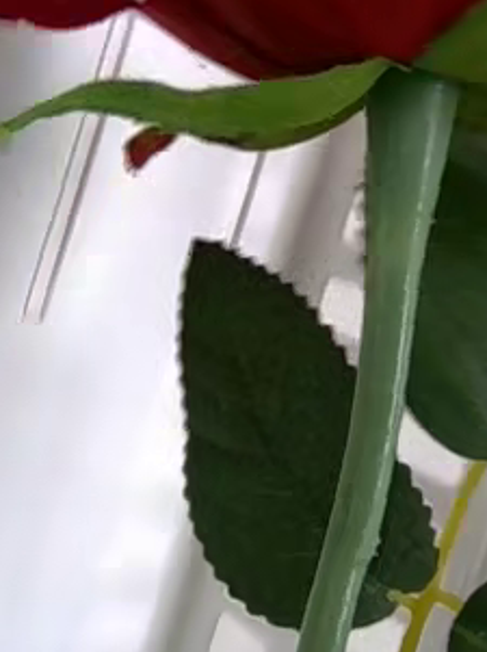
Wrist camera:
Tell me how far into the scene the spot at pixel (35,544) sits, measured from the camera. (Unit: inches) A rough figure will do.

9 inches.

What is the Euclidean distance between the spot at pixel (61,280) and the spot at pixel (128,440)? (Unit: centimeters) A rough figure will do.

5 centimeters.

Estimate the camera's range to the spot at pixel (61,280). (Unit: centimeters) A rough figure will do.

21 centimeters.

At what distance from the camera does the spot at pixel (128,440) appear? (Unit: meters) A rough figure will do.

0.23 meters.

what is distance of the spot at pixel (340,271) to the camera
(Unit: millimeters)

241 millimeters.

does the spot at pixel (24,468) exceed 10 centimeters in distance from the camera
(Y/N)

Y.

